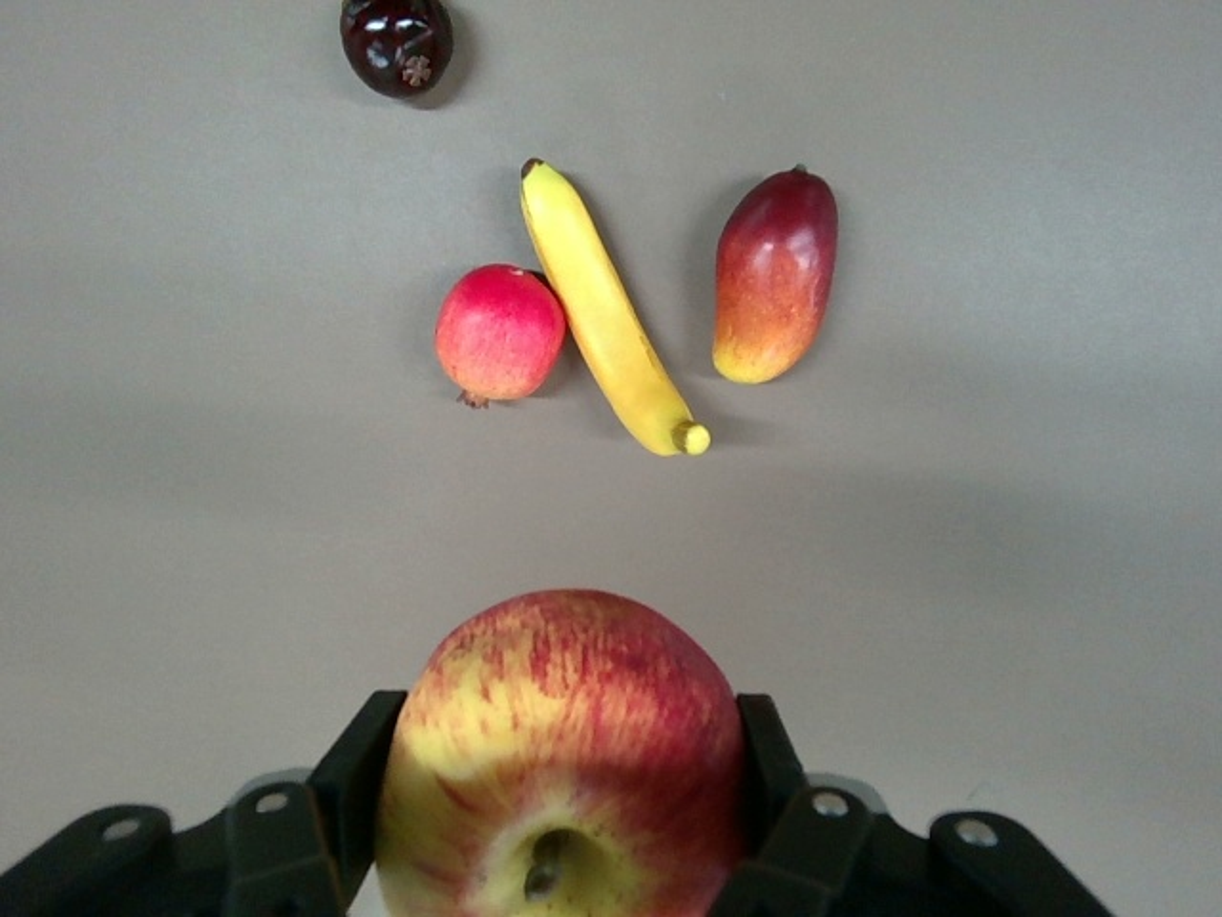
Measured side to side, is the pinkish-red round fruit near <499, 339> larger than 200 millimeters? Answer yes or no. no
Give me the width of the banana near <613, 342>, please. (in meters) 0.040 meters
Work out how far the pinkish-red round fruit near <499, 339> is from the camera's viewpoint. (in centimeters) 41.3 centimeters
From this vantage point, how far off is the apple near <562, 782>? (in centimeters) 12.5 centimeters
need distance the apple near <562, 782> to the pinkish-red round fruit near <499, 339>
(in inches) 12.6 inches
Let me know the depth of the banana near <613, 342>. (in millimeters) 439 millimeters
